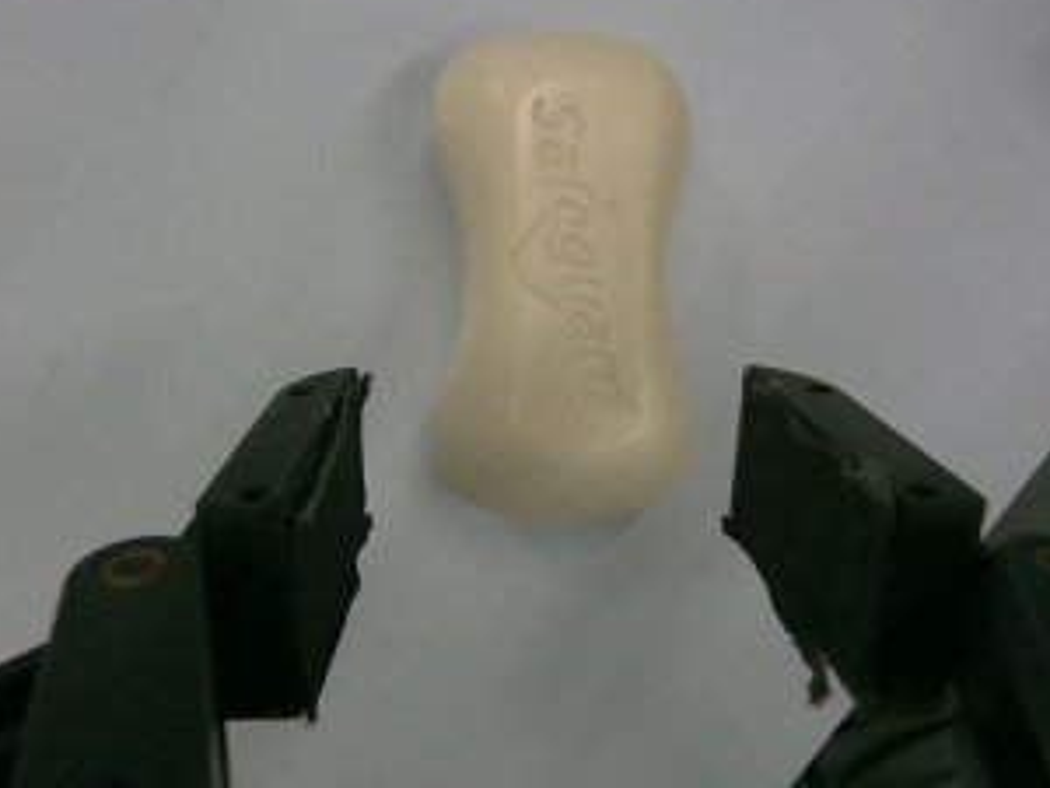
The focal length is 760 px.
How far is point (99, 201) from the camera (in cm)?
15.3
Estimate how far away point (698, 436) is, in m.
0.17
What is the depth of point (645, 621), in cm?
17.1
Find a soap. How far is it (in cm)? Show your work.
Location: (561, 271)
Endpoints: (560, 33), (560, 520)
Span in pixels = 520 - 33 = 487 px
Real span ≈ 9.3 cm
Depth = focal length × real span / span in pixels = 760 × 9.3 / 487 = 14.5 cm
